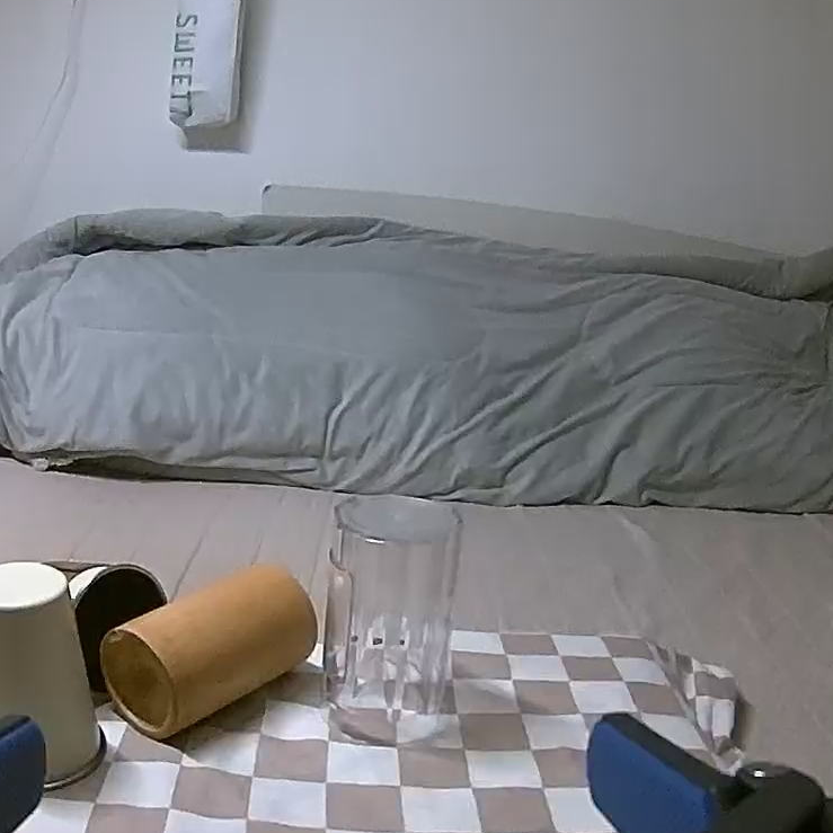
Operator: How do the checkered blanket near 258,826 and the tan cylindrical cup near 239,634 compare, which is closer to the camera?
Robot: The checkered blanket is nearer the lens.
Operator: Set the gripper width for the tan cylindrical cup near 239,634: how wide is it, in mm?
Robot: Somewhere near 64 millimetres.
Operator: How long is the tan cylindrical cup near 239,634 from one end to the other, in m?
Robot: That's around 0.130 metres.
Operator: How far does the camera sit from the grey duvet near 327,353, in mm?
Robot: About 1140 millimetres from the camera.
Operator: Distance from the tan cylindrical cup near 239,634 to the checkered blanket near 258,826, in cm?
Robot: About 11.7 centimetres apart.
